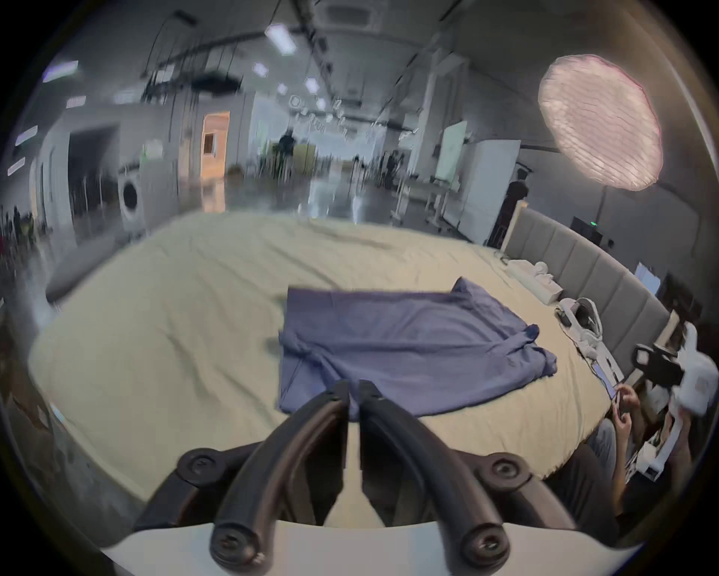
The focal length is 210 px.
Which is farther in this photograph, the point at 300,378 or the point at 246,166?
the point at 246,166

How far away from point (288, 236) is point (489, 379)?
29.64 inches

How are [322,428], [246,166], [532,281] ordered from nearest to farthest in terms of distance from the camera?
[322,428] → [532,281] → [246,166]

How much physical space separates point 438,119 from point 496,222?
4.235 meters

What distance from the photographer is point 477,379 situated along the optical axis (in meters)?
0.347

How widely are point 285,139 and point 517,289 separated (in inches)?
262.79

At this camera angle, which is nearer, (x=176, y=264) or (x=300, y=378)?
(x=300, y=378)

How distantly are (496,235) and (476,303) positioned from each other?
2820mm

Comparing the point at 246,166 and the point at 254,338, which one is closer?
the point at 254,338

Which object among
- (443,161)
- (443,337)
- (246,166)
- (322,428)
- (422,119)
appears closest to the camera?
(322,428)

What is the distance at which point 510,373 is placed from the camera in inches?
14.48

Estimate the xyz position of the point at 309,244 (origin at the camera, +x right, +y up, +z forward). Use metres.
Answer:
(-0.172, 0.154, 0.709)

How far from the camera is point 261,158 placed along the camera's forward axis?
5201 millimetres

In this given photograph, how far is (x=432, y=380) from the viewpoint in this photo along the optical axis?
33.3 centimetres

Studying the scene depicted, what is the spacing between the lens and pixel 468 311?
537mm

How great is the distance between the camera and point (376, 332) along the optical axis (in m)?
0.412

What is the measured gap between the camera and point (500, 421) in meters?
0.270

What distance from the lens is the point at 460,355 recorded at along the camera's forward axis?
39.7 centimetres

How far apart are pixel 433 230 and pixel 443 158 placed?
6.482 ft

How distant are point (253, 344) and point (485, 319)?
1.826 ft

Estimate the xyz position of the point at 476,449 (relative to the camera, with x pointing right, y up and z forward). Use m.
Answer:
(0.176, -0.242, 0.228)

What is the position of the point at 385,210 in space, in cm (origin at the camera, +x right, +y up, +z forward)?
(49.9, 151.4, 389.4)

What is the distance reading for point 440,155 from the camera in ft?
12.767
